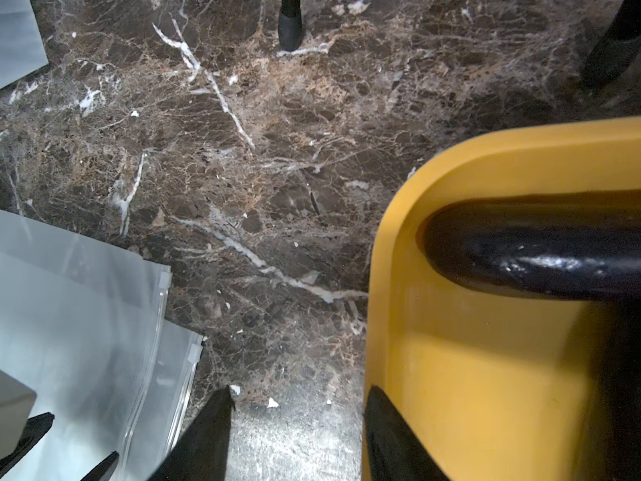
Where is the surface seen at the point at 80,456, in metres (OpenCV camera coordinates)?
(-0.190, 0.159, 0.190)

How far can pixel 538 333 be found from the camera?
16.0 cm

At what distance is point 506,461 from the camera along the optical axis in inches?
6.00

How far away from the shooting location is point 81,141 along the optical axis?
24.0 cm

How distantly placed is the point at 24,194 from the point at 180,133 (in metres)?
0.18

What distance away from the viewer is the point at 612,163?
0.12 metres

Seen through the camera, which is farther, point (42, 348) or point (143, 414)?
point (42, 348)

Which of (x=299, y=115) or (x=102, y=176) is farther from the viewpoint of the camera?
(x=102, y=176)

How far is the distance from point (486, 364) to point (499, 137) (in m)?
0.12

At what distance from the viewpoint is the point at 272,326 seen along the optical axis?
0.18m

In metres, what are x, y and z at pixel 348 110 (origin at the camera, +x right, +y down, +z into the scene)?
(0.019, -0.088, 0.200)

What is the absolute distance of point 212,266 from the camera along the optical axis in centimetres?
19.9

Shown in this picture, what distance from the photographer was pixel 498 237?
132 mm

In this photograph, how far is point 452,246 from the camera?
5.53 inches

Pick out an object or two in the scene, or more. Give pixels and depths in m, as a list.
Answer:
- marble table (266, 186): 0.201 m
- eggplant (558, 254): 0.125 m

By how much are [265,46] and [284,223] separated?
140 millimetres

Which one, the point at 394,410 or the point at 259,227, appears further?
the point at 259,227

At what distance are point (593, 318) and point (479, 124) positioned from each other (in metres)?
0.12
